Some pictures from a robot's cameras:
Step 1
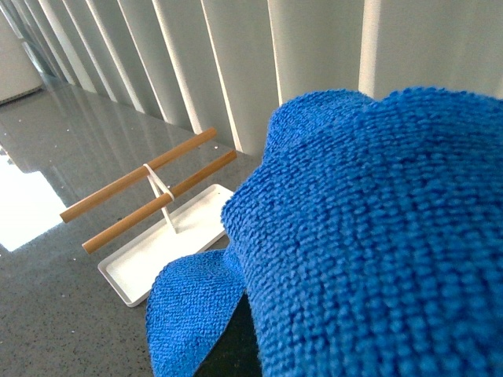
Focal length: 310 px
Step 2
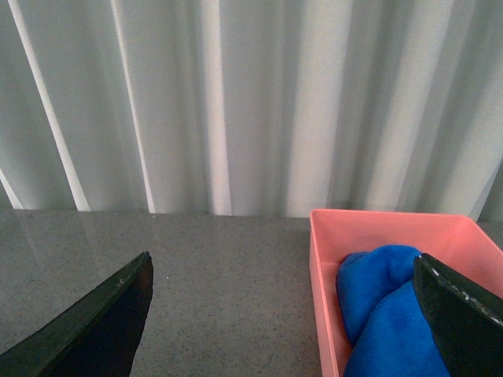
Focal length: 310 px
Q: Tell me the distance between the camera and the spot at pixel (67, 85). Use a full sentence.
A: The range from the camera to the spot at pixel (67, 85) is 55.2 centimetres.
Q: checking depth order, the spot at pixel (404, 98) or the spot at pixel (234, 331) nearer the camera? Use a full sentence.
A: Depth-wise, of the spot at pixel (404, 98) and the spot at pixel (234, 331), the nearer is the spot at pixel (234, 331).
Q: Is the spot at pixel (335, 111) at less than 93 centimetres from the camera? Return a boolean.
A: True
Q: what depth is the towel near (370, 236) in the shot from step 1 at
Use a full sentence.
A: The z-distance from the camera to the towel near (370, 236) in the shot from step 1 is 5.7 centimetres.
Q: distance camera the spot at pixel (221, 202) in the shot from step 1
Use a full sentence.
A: The camera is separated from the spot at pixel (221, 202) in the shot from step 1 by 51.6 centimetres.
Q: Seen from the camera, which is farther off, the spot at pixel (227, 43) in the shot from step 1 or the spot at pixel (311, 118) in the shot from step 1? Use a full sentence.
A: Measured from the camera, the farther of the spot at pixel (227, 43) in the shot from step 1 and the spot at pixel (311, 118) in the shot from step 1 is the spot at pixel (227, 43) in the shot from step 1.
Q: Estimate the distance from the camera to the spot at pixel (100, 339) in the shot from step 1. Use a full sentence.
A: The spot at pixel (100, 339) in the shot from step 1 has a depth from the camera of 35.0 centimetres.
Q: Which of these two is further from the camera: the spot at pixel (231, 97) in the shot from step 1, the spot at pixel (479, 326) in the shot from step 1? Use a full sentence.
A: Between the spot at pixel (231, 97) in the shot from step 1 and the spot at pixel (479, 326) in the shot from step 1, the object deeper in the scene is the spot at pixel (231, 97) in the shot from step 1.
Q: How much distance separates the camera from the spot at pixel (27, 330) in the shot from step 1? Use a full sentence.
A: The spot at pixel (27, 330) in the shot from step 1 is at a depth of 37.0 centimetres.
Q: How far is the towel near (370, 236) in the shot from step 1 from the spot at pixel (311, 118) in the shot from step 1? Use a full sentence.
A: The direct distance between the towel near (370, 236) in the shot from step 1 and the spot at pixel (311, 118) in the shot from step 1 works out to 3.8 centimetres.
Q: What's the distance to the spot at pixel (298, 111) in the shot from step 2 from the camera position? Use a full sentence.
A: The camera is separated from the spot at pixel (298, 111) in the shot from step 2 by 55.4 centimetres.
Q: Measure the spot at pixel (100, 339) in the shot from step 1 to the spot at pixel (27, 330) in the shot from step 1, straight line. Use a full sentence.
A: The estimated distance from the spot at pixel (27, 330) in the shot from step 1 to the spot at pixel (100, 339) in the shot from step 1 is 9.8 centimetres.
